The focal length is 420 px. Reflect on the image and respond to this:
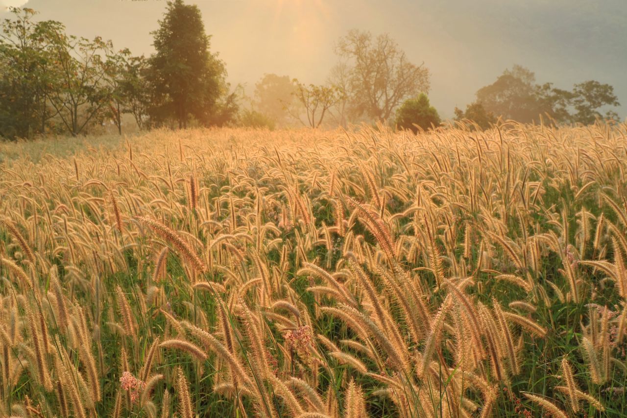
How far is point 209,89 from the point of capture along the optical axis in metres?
38.1

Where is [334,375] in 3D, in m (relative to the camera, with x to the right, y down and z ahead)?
(0.08, 0.67, 1.71)

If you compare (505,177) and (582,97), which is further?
(582,97)

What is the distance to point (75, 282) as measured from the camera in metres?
2.40

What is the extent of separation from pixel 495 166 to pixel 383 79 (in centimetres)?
5895

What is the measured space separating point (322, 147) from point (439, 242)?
6073mm

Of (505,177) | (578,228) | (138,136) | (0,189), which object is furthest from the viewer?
(138,136)

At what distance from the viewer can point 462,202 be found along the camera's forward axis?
345 centimetres

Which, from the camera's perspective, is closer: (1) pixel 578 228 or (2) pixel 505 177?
(1) pixel 578 228

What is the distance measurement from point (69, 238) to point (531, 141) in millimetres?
6637

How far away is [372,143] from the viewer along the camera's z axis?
22.7 ft

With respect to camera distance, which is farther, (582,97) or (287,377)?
(582,97)

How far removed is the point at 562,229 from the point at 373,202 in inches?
54.4

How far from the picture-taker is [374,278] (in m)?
2.53

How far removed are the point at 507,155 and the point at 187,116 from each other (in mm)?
39211

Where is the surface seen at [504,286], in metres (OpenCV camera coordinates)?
(1.09, 0.44, 2.41)

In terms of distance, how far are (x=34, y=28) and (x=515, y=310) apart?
39743 mm

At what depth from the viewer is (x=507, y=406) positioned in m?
1.79

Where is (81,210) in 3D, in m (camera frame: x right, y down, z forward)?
(-2.27, 0.02, 4.11)

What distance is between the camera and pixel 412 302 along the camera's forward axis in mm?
1201

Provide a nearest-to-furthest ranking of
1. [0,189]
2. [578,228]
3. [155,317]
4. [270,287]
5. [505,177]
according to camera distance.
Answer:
[270,287] → [155,317] → [578,228] → [505,177] → [0,189]

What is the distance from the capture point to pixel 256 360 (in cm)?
125

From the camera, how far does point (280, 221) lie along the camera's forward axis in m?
3.51
